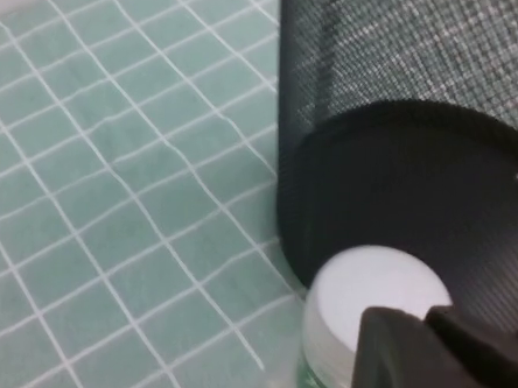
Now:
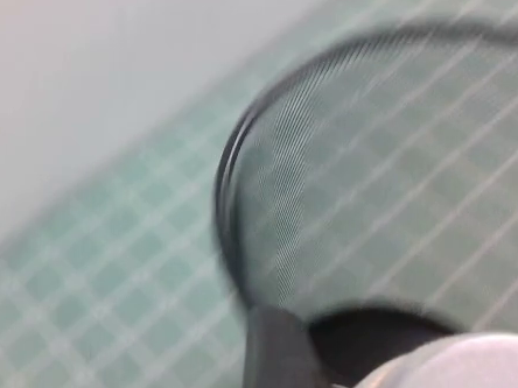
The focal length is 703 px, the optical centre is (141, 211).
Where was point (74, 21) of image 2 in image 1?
out of view
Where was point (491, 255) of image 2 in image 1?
out of view
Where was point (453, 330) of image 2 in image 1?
[517, 150]
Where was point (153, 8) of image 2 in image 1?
out of view
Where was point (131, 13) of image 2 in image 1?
out of view
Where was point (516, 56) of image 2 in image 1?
out of view
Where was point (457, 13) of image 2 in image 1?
out of view
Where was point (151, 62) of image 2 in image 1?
out of view
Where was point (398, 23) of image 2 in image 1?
out of view
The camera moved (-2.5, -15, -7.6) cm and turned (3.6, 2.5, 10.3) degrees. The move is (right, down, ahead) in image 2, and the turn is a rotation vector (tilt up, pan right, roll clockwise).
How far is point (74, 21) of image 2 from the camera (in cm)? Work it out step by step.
In image 1: out of view, so can't triangulate
Depth by eye: about 60.9 cm
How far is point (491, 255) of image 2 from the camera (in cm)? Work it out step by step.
In image 1: out of view, so can't triangulate
Depth by eye: about 61.0 cm
